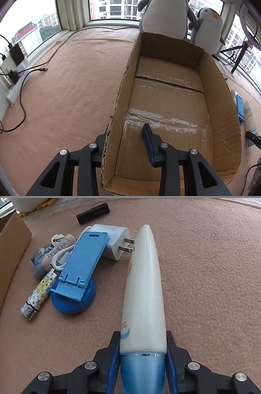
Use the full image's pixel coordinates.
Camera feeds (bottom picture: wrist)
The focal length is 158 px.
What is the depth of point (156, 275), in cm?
12.5
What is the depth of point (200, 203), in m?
0.210
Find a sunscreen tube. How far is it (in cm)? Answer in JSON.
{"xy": [144, 296], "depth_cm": 11.1}
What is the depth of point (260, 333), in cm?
11.5
